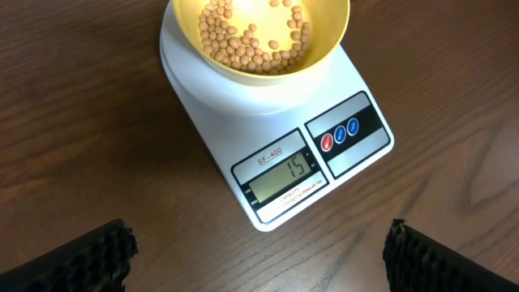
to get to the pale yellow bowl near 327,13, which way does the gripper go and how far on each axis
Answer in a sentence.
To bring the fingertips to the pale yellow bowl near 327,13, the gripper must move 5.0cm to the right, 7.5cm up and 15.2cm forward.
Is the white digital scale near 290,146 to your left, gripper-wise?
nope
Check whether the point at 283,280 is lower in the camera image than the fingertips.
Yep.
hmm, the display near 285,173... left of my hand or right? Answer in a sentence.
Relative to the end effector, the display near 285,173 falls on the right.
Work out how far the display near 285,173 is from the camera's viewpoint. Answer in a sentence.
Seen from the camera, the display near 285,173 lies at a depth of 21.9cm.
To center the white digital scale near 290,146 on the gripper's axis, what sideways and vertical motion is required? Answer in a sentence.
To center the white digital scale near 290,146 on the tool axis, the gripper moves 2.5cm to the right and 2.5cm down.
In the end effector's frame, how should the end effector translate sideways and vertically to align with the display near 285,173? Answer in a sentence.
The alignment correction needed for the display near 285,173 in the end effector's frame is 2.0cm to the right and 4.5cm down.
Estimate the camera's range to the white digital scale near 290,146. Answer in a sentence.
The camera is separated from the white digital scale near 290,146 by 22.1cm.
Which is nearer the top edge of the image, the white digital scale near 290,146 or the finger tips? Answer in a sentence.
The white digital scale near 290,146 is nearer the top of the image than the finger tips.
